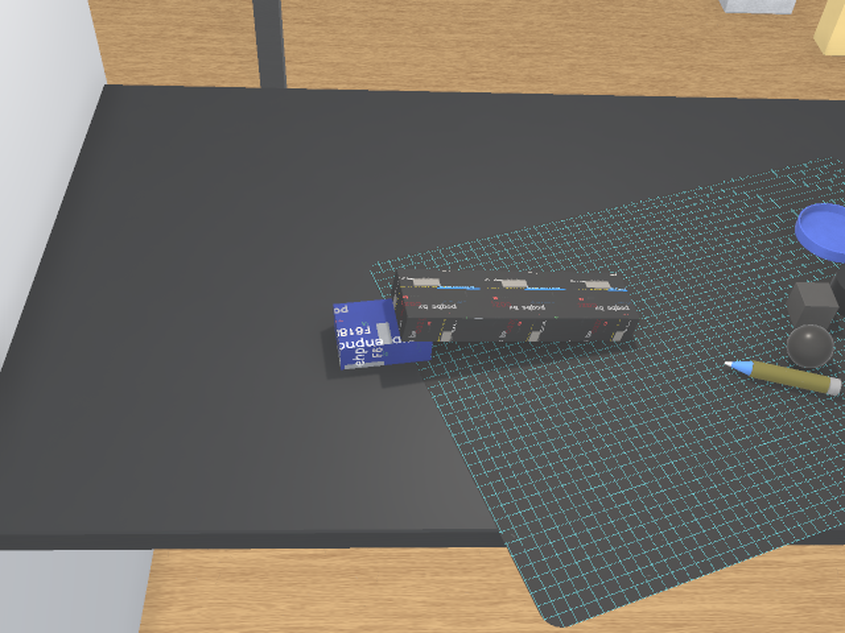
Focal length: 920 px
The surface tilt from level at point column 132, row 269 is 0°.
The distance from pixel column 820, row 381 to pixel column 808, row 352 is 1.2 inches.
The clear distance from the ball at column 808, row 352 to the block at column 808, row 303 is 0.9 inches.
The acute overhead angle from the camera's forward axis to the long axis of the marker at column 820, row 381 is 78°.
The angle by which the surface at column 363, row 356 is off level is 90°.
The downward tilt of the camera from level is 47°.
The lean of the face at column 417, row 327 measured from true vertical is 0°.
